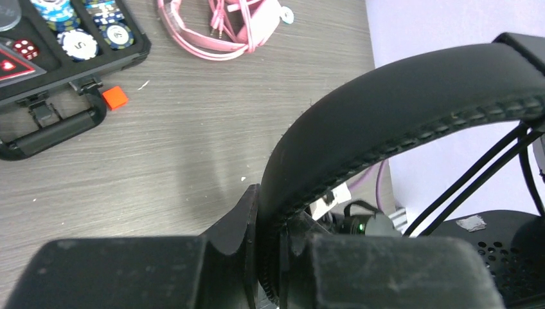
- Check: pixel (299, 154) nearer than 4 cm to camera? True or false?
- False
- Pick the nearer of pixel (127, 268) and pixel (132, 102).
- Pixel (127, 268)
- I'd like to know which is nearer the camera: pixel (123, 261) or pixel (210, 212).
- Pixel (123, 261)
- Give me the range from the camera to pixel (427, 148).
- 78.4 cm
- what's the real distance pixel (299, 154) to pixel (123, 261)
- 5.8 cm
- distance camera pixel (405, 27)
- 78.8 cm
